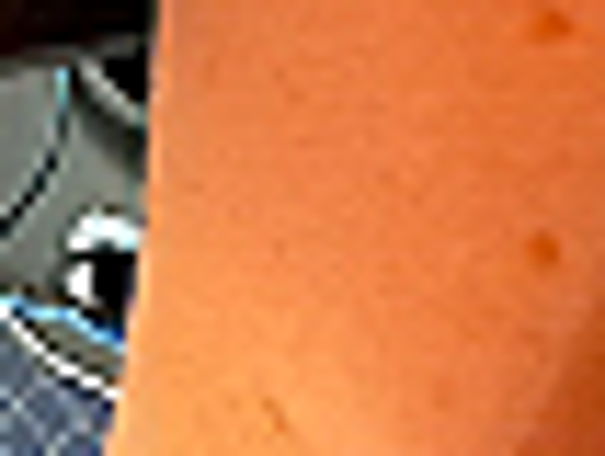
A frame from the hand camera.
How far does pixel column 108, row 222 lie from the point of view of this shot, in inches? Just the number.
18.3
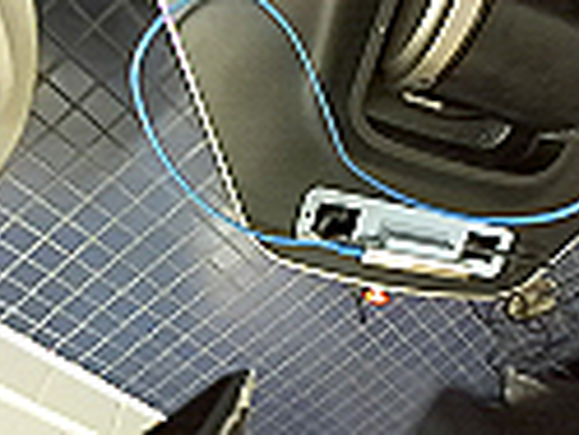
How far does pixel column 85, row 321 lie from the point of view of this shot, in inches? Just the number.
30.9
